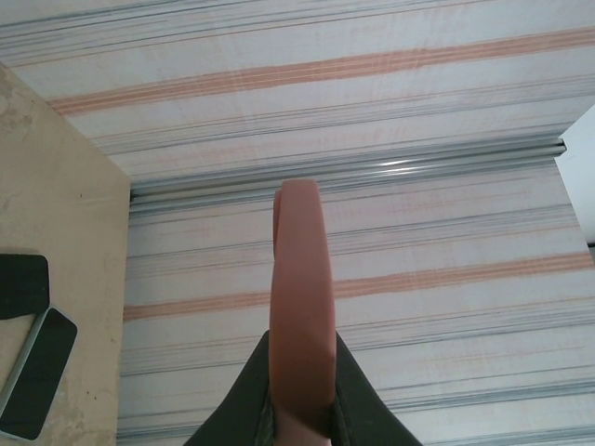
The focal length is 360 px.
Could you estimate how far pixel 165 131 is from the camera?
634 millimetres

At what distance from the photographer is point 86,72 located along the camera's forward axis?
1.615 ft

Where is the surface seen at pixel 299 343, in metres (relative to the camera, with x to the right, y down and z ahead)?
(0.001, 0.022, 0.066)

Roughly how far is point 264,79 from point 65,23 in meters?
0.255

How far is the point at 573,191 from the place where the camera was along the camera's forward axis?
0.818 metres

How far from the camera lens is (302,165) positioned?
0.792 m

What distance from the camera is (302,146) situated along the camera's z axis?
0.722 meters

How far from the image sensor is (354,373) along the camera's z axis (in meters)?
0.071

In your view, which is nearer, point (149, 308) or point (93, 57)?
point (93, 57)

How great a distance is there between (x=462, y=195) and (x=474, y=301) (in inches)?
8.99

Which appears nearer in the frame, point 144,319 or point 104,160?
point 104,160

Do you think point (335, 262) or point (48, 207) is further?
point (335, 262)

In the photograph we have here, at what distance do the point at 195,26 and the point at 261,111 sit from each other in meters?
0.189

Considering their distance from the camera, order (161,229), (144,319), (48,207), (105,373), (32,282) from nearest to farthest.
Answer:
(32,282), (48,207), (105,373), (144,319), (161,229)

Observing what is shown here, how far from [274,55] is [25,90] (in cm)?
34.7

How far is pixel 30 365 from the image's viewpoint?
1.419 ft

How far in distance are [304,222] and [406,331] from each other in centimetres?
68.7

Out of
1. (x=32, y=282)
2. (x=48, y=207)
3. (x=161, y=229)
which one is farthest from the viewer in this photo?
(x=161, y=229)

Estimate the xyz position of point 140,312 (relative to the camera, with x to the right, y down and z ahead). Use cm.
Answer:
(-31.6, 19.0, 74.4)

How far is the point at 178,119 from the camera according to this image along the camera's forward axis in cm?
60.8

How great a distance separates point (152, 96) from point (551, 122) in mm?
765

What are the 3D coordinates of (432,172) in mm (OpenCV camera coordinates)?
(310, -108, 806)

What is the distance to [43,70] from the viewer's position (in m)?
0.478
